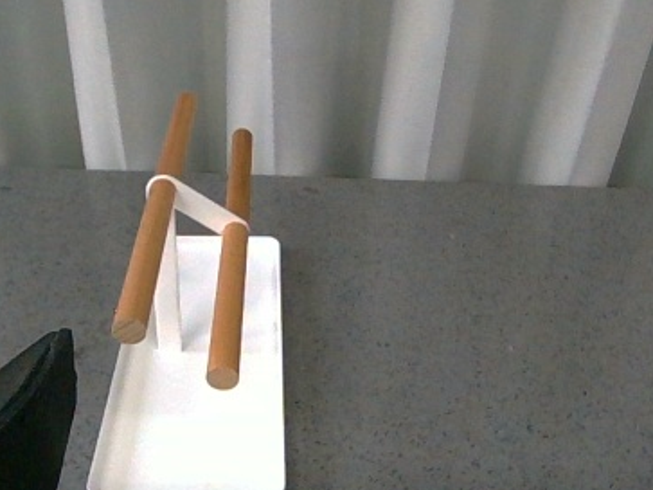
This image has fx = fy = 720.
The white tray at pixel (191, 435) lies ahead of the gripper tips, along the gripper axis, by 0.225 meters.
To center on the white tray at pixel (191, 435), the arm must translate left.
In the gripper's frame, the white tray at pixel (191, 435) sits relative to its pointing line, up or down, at 0.259 meters down.
